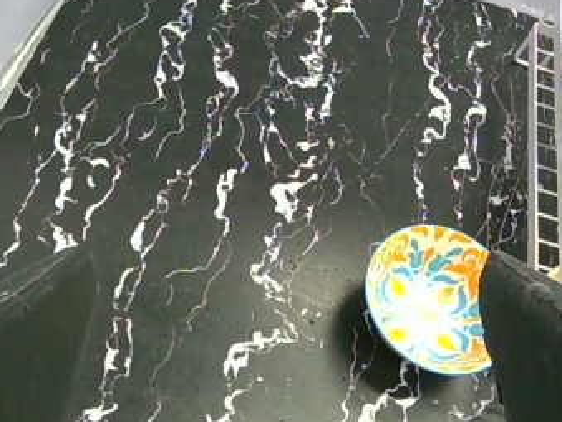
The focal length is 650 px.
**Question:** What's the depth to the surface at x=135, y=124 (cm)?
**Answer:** Around 57.8 centimetres

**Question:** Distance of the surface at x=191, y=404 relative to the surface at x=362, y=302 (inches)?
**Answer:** Around 6.2 inches

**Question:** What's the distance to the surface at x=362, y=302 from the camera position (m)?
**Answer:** Around 0.534 metres

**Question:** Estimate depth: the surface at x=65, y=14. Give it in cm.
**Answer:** Around 62.7 centimetres

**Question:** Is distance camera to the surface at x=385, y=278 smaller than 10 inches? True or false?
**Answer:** False

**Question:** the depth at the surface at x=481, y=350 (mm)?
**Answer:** Around 492 millimetres

